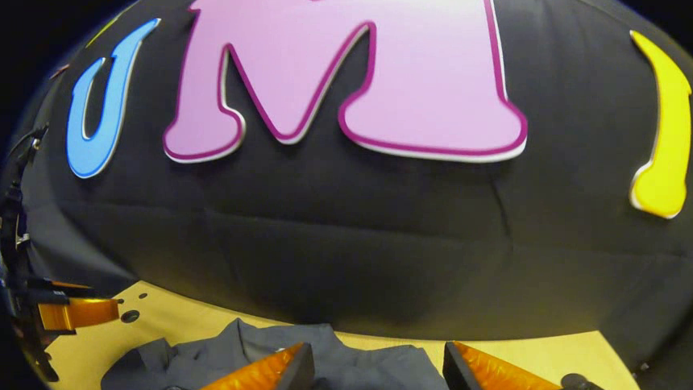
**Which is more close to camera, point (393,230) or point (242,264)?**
Point (393,230)

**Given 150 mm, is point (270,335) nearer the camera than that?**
No

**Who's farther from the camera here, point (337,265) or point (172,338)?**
Point (172,338)

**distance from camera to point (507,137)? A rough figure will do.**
185 mm

